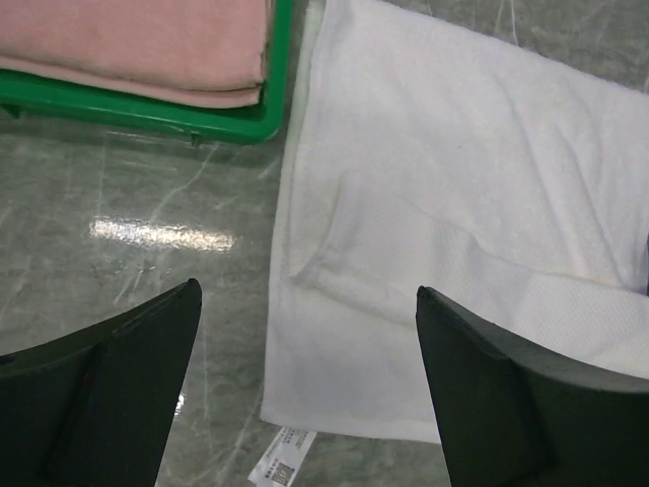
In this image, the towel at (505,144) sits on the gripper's right.
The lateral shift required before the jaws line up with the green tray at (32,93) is 17.7 cm to the left.
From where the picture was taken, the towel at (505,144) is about 38.9 cm away.
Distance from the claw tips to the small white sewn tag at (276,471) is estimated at 23.8 cm.
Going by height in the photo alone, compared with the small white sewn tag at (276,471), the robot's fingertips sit higher.
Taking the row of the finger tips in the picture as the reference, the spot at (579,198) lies above it.
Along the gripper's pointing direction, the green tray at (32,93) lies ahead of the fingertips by 14.5 cm.
